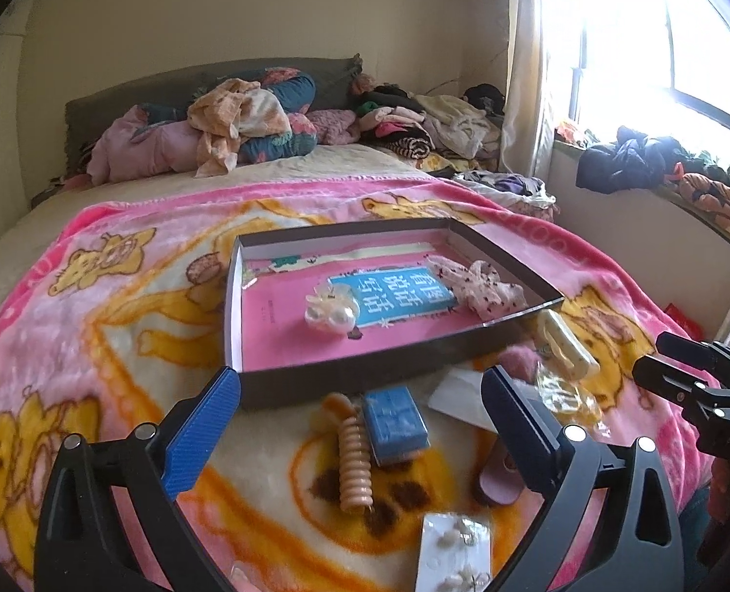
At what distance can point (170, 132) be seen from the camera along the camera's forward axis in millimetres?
865

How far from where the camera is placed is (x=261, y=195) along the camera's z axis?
0.582 m

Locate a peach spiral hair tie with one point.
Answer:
[353,465]

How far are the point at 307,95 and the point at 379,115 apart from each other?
44.6cm

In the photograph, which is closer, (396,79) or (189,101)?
(189,101)

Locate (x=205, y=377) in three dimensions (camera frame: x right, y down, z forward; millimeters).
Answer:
(-122, 64, 202)

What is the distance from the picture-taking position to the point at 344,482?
13.9cm

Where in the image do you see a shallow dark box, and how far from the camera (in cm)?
(311, 385), 18.5 cm

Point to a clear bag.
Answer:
(571, 402)

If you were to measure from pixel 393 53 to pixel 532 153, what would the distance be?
4.349 ft

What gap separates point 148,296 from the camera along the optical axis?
27.4 cm

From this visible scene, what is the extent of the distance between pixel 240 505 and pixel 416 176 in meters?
0.941

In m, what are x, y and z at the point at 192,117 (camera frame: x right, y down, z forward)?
(-0.678, -0.700, 0.883)

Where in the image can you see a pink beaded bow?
(481, 285)

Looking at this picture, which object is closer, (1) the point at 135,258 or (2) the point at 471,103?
(1) the point at 135,258

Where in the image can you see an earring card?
[457,557]

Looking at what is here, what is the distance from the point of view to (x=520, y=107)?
4.502 feet

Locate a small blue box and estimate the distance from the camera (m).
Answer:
[396,424], 0.158 m

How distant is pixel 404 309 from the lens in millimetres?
285

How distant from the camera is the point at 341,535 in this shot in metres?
0.121

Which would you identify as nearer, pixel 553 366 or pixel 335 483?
pixel 335 483

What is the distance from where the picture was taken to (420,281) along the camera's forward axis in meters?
0.330

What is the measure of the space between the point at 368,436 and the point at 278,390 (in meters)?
0.063
